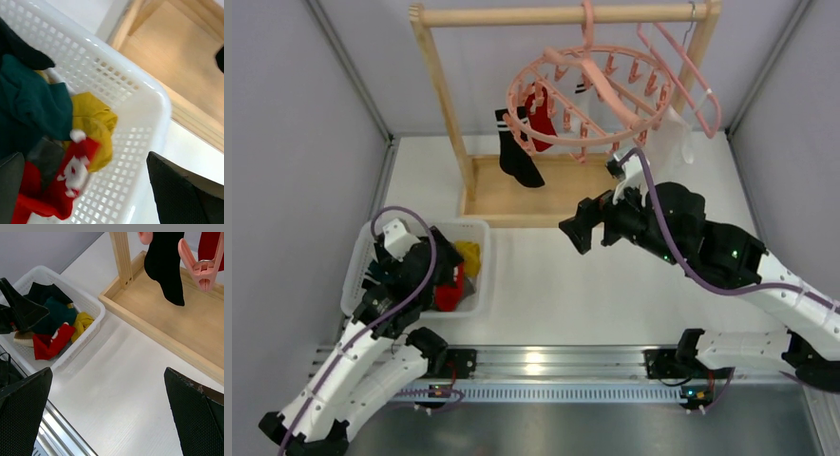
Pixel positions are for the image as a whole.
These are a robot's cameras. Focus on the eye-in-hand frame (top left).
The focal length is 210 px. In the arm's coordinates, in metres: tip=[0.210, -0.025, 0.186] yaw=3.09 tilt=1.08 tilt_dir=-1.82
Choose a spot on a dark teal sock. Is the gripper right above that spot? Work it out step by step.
Dark teal sock: at (19, 114)
Where the gripper would land: (47, 162)
Gap right in the image ~ -0.041 m
Gap up in the image ~ 0.051 m
Image right, in the arm's axes = (cos(yaw), sin(yaw)) = (cos(3.09), sin(3.09)) = (-0.999, 0.052)
Image up, in the arm's axes = (-sin(yaw), cos(yaw)) = (-0.052, -0.999)
Move = gap right * image right + gap up * image up = -0.041 * (-0.999, 0.052) + 0.051 * (-0.052, -0.999) = (0.038, -0.053) m
Target = tip + move = (0.210, -0.025) + (0.038, -0.053) = (0.248, -0.078) m
Length of the move = sqrt(0.038**2 + (-0.053)**2) = 0.065 m
Lined up (within 0.02 m)? 0.065 >= 0.02, so no
